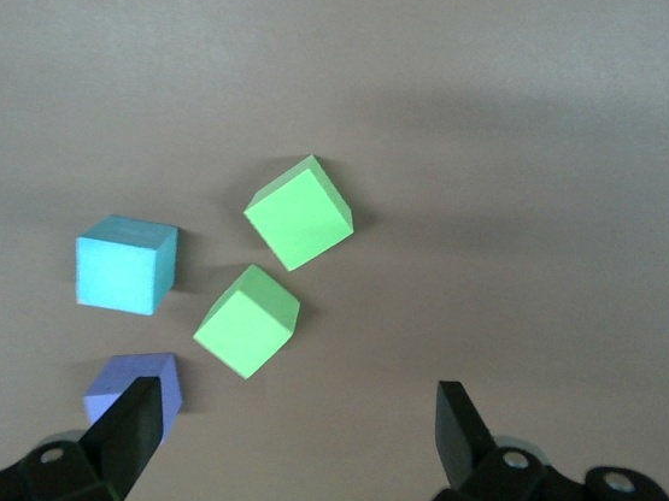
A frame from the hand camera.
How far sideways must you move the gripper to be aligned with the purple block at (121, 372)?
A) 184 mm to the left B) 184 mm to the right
A
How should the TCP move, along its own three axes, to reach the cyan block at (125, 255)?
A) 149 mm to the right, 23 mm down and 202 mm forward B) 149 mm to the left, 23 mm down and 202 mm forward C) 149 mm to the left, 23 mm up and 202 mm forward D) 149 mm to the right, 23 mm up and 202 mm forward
C
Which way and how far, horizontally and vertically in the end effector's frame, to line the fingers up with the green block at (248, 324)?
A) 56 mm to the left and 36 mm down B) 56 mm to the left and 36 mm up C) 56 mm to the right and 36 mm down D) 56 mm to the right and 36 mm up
A
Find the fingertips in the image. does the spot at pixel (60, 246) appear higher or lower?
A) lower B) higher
B
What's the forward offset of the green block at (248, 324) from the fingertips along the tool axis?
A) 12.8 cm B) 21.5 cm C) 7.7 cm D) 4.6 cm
B
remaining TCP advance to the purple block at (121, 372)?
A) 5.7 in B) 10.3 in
B
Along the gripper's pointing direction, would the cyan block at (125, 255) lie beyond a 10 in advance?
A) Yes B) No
B
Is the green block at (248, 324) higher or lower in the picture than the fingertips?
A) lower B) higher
B
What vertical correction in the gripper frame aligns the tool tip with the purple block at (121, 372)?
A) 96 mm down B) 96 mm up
A
